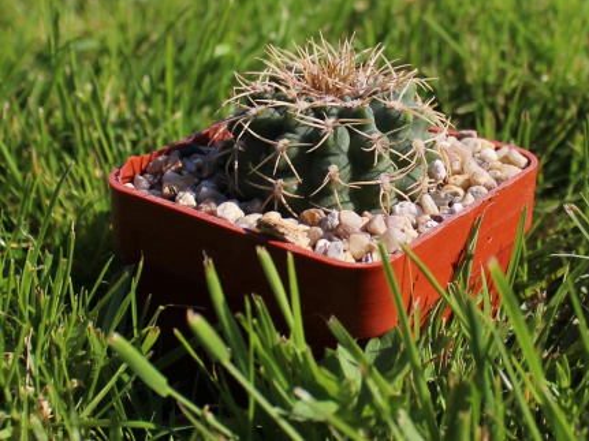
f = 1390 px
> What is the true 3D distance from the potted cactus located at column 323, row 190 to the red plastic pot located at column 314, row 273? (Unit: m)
0.026
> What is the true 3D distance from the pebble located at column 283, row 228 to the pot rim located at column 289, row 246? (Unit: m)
0.004
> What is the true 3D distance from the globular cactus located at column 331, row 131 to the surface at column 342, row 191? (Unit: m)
0.014
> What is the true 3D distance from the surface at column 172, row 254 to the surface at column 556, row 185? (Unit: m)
0.123
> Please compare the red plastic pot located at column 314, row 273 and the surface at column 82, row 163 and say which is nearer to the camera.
red plastic pot located at column 314, row 273
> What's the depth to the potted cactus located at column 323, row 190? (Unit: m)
0.277
